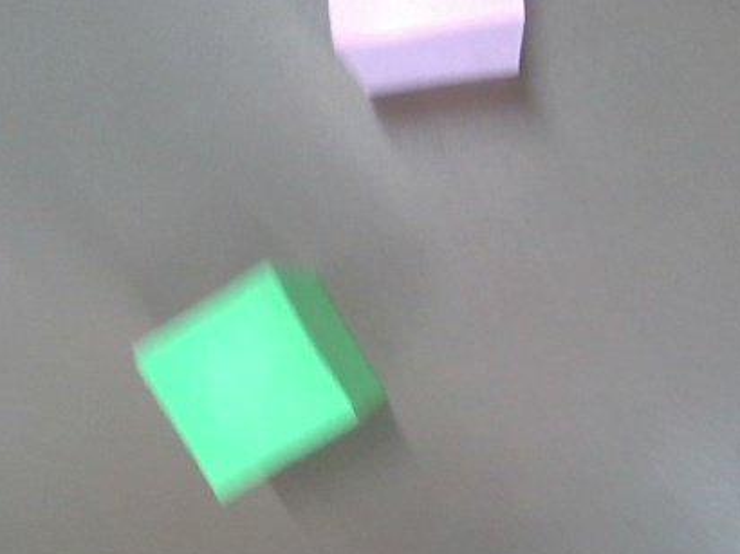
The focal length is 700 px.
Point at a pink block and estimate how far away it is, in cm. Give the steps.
Position in the image: (428, 13)
Opposite edges: (331, 19), (522, 3)
Size in pixels = sqrt((522 - 331)^2 + (19 - 3)^2) = 192 px
Physical size ≈ 6.2 cm
Distance from the camera = focal length * physical size / size in pixels = 700 * 6.2 / 192 = 22.6 cm
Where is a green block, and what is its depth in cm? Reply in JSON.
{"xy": [260, 374], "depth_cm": 24.6}
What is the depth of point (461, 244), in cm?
29.2
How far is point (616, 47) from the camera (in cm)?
27.4
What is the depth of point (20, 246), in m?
0.313
